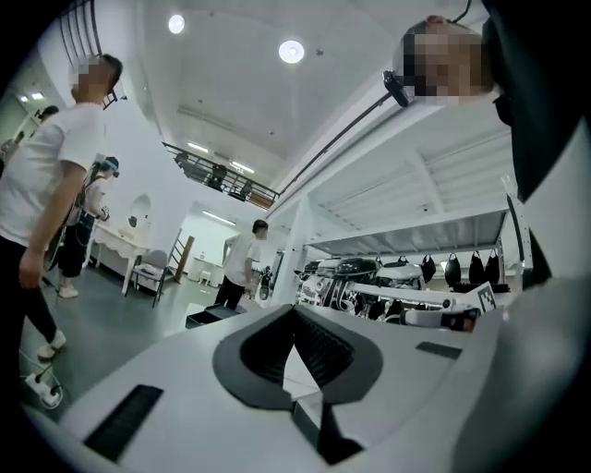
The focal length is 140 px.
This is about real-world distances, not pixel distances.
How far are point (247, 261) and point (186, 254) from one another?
9.218 ft

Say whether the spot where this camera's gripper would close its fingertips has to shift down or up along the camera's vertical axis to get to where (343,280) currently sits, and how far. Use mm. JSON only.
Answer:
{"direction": "down", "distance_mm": 273}

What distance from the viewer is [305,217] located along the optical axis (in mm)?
1983

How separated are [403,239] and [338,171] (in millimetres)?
1046

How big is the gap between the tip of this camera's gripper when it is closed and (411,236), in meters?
1.095

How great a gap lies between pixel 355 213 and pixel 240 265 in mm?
2306

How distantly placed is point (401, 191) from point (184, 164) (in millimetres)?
5593

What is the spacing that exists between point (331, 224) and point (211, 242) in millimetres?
4120

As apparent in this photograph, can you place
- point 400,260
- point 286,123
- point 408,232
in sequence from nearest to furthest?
point 408,232, point 400,260, point 286,123

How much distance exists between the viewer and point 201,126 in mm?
4319

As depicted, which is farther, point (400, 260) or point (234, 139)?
point (234, 139)

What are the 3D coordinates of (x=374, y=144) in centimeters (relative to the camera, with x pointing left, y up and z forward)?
(-75.8, 87.5, 106.6)

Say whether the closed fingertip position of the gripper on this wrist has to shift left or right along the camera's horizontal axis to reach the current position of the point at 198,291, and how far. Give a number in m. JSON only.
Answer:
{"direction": "left", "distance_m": 2.534}

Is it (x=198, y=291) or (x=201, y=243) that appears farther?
(x=201, y=243)

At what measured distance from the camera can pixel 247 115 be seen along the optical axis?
3.826 metres

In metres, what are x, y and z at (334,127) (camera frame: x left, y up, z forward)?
(-1.066, 2.893, 3.020)

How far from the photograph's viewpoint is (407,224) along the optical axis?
0.750 meters

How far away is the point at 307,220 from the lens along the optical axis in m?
1.985

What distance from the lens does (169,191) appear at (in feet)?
6.364

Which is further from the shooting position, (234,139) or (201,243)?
(234,139)

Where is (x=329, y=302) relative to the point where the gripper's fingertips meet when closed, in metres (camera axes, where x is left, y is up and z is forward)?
(-0.269, -0.464, 0.915)

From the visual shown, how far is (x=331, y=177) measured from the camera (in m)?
1.655

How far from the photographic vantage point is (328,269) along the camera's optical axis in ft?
4.075

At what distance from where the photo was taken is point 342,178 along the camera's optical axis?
162.4 centimetres

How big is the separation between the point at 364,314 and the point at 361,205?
5.958 ft

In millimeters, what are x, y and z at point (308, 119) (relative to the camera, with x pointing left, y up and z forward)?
(-444, 3525, 3436)

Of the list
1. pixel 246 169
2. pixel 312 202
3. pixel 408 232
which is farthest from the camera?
pixel 246 169
